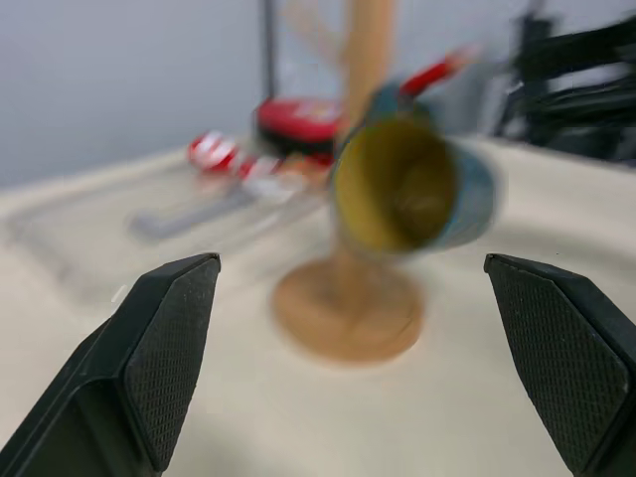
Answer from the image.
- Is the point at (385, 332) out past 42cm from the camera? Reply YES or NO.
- NO
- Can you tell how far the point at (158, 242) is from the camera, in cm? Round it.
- The depth is 38cm.
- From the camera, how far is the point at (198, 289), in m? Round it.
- The depth is 0.09m.
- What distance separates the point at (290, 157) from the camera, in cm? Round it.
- About 59cm from the camera.
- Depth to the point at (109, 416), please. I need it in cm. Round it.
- I'd estimate 6cm.
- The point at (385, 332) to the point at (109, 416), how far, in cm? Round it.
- approx 24cm
